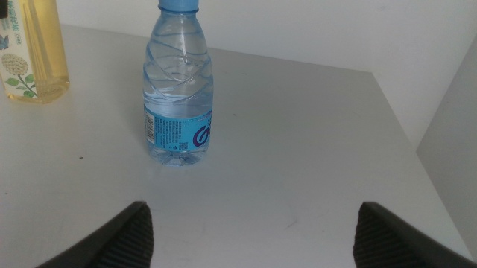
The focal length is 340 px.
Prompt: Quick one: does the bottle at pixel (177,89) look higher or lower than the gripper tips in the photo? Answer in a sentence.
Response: In the photo, the bottle at pixel (177,89) appears higher than the gripper tips.

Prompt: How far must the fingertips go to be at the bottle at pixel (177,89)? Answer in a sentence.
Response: It measures 20.0 centimeters.

